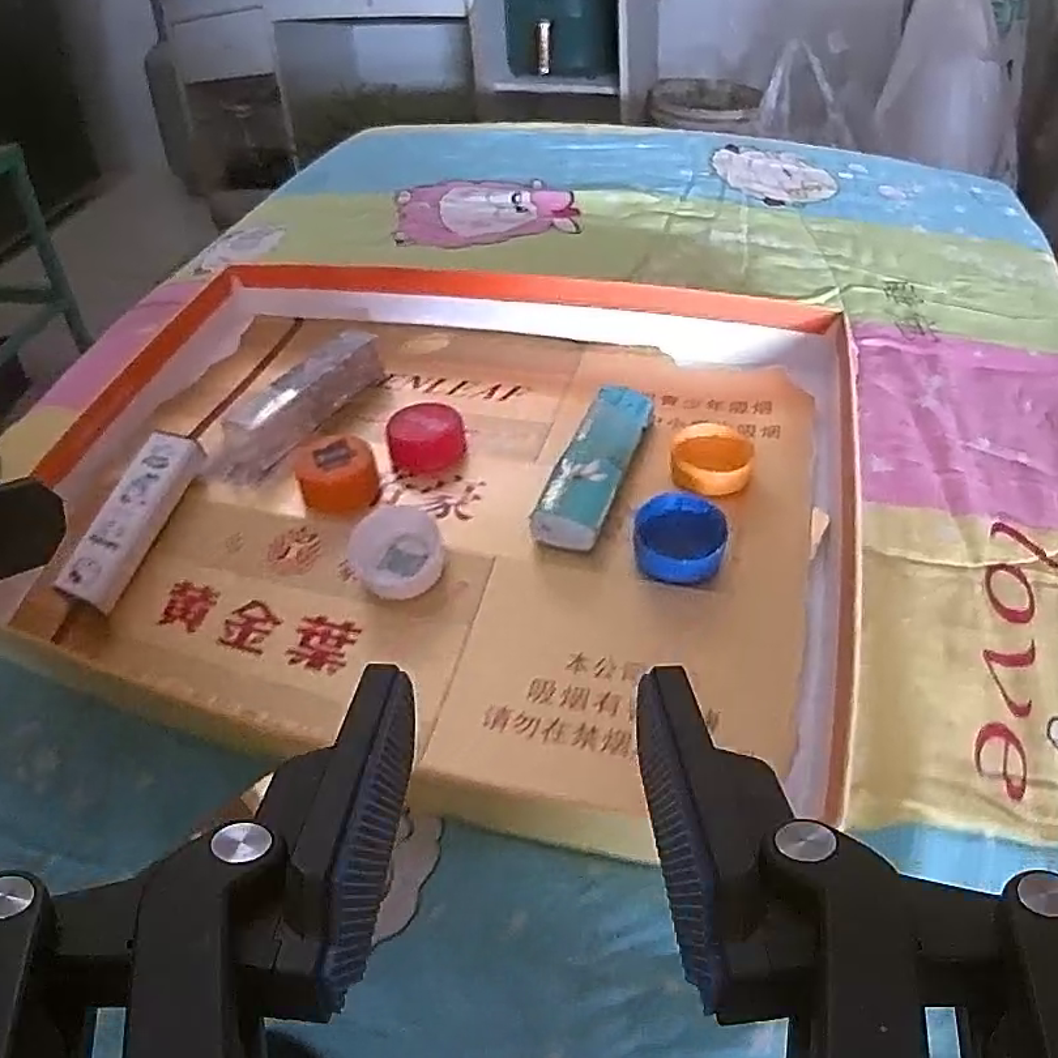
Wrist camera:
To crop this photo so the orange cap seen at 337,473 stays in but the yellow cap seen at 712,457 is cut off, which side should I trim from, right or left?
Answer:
Right
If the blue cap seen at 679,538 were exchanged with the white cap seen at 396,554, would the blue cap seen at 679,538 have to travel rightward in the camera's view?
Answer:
No
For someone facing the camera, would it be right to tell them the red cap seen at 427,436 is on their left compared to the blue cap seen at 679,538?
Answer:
No
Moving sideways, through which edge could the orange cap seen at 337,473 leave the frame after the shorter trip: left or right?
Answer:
Left
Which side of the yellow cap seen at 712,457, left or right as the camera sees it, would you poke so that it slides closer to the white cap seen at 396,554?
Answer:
Right
